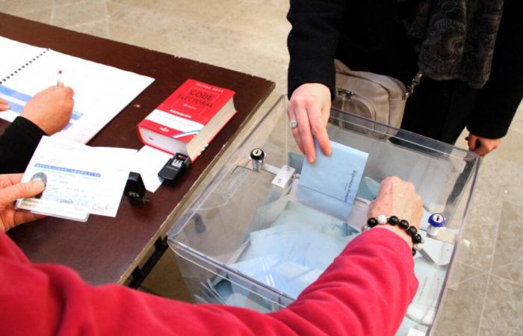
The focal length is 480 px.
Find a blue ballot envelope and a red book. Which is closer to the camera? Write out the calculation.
Blue ballot envelope: at (332, 180), depth: about 73.6 cm
Red book: at (188, 119), depth: about 86.0 cm
Compare the depths: 73.6 < 86.0
Closer to the camera: blue ballot envelope
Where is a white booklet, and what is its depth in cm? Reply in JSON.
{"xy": [76, 178], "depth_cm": 77.9}
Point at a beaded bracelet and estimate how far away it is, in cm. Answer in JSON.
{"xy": [400, 225], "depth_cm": 64.9}
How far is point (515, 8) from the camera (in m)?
0.740
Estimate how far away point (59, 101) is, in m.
0.865
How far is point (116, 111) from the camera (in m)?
0.930
